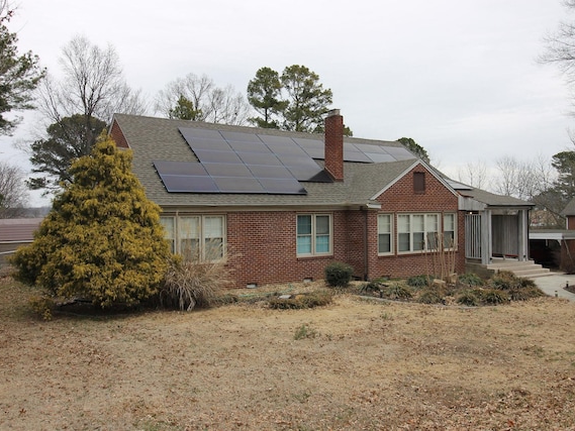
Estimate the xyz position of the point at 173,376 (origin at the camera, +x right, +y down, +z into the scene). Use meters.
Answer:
(-1.56, 2.21, 6.41)

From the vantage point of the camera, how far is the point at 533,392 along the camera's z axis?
596cm

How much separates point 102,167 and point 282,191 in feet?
21.0

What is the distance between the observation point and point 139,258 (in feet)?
33.7

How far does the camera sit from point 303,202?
15.3m

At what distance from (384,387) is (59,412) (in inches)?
154

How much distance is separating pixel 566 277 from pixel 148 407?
694 inches

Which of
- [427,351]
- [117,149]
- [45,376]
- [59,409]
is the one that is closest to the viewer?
[59,409]

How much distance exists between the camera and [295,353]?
7486 mm

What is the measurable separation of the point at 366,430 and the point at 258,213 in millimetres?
10139

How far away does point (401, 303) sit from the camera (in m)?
11.9

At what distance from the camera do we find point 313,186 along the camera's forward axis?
1673 cm

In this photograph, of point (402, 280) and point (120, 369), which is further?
point (402, 280)

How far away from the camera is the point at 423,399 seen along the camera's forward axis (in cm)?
571

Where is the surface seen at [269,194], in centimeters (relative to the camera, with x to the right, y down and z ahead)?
(-59, -68, 1510)

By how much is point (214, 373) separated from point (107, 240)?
186 inches

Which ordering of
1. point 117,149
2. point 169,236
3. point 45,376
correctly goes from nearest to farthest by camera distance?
point 45,376
point 117,149
point 169,236

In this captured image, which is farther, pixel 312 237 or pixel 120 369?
pixel 312 237

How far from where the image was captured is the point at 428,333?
29.0 ft

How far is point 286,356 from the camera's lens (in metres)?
7.33

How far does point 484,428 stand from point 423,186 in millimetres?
12922

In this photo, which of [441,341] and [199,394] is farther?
[441,341]

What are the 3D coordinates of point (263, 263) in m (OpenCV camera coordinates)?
(-0.76, 1.51, 14.66)
